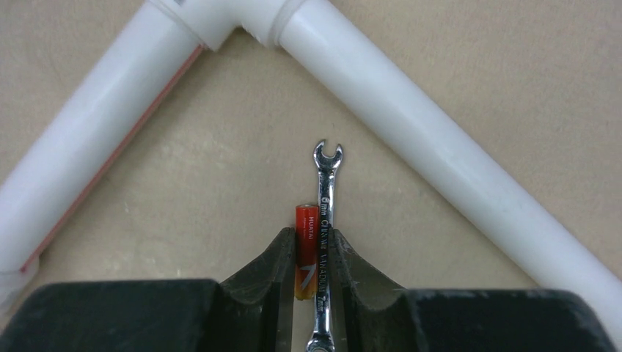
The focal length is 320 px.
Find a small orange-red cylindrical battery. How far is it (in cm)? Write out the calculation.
Location: (307, 212)
Edge pixels: (306, 298), (307, 205)
Apparent span = √((307 - 306)² + (298 - 205)²) = 93 px
Real span ≈ 4.3 cm
Distance = focal length · real span / apparent span = 320 · 4.3 / 93 = 14.8 cm
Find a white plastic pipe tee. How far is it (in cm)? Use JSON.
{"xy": [174, 27], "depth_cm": 11.5}
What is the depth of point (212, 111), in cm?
14.6
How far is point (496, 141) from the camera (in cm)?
15.3
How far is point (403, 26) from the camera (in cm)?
14.6
